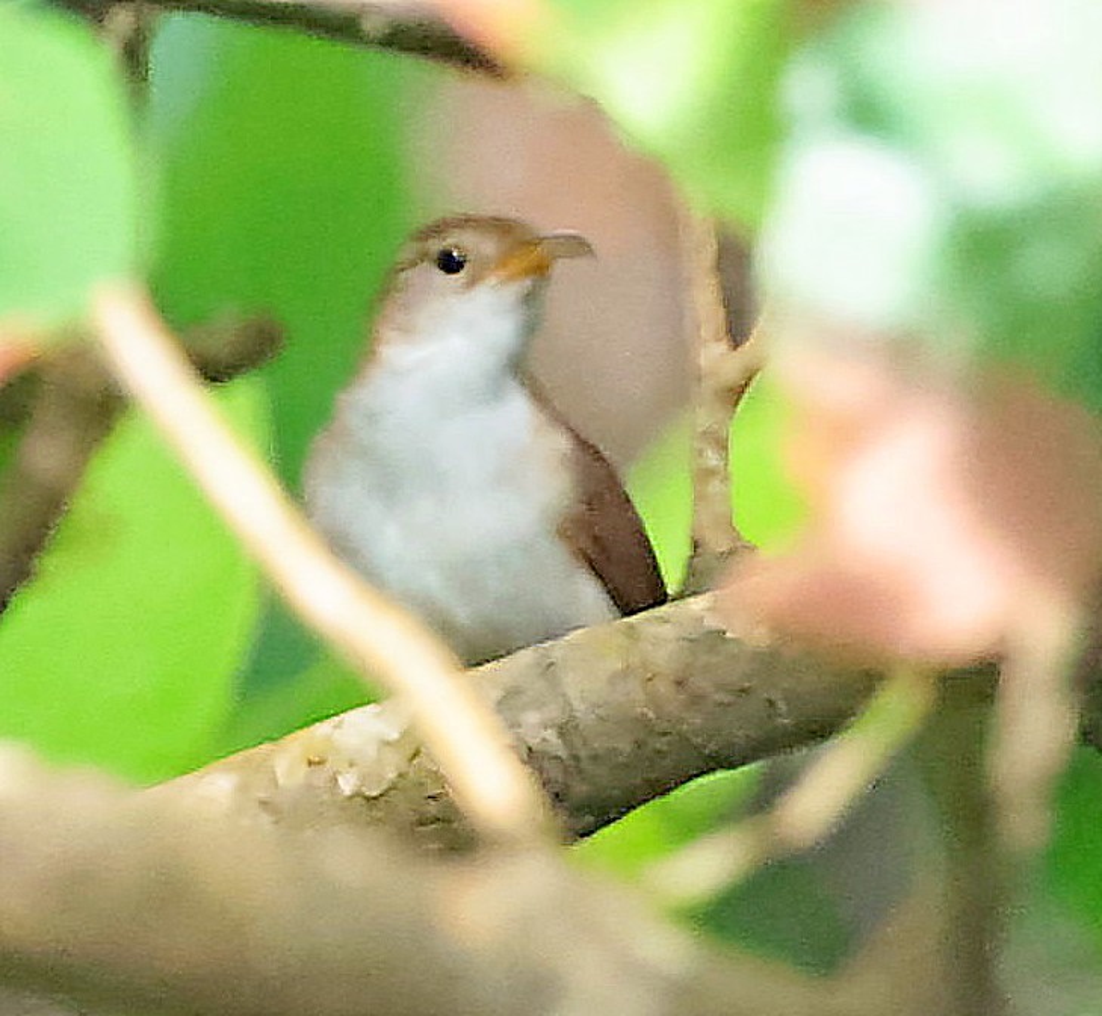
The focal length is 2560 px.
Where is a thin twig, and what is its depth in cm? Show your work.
Position in the image: (324, 578)
Edge pixels: (97, 301), (537, 836)
Size in pixels = sqrt((537 - 97)**2 + (836 - 301)**2) = 693 px
True size ~ 9.5 cm
Depth = focal length * true size / size in pixels = 2560 * 9.5 / 693 = 35.1 cm
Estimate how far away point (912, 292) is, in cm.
32.9
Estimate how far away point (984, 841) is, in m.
0.353
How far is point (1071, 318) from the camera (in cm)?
32.8
